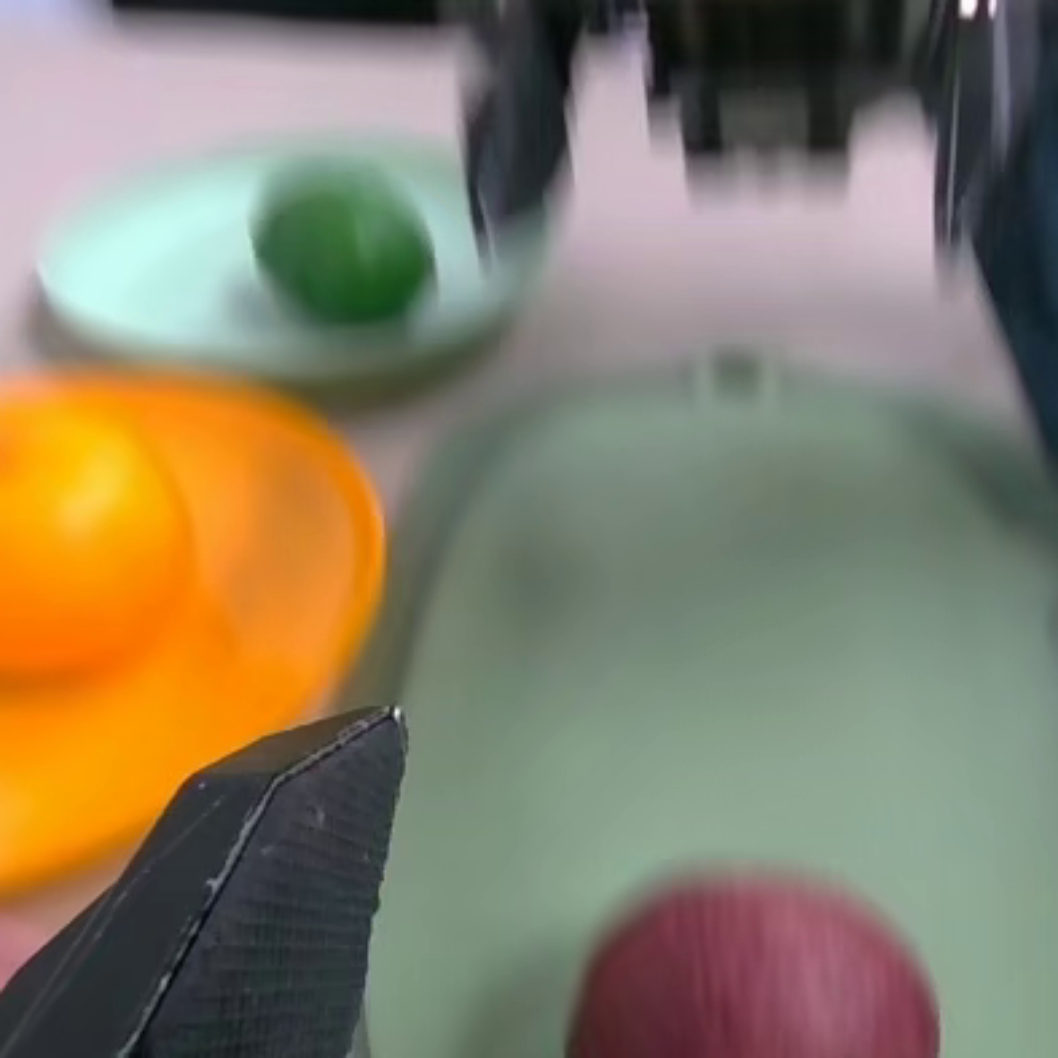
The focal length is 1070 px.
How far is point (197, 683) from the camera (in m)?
0.268
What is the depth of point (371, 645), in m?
0.283
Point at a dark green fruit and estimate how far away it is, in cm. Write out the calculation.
Position in the image: (347, 243)
Edge pixels: (253, 241), (430, 241)
Size in pixels = 430 − 253 = 177 px
True size ≈ 6.3 cm
Depth = focal length × true size / size in pixels = 1070 × 6.3 / 177 = 38.1 cm
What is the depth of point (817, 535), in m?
0.321
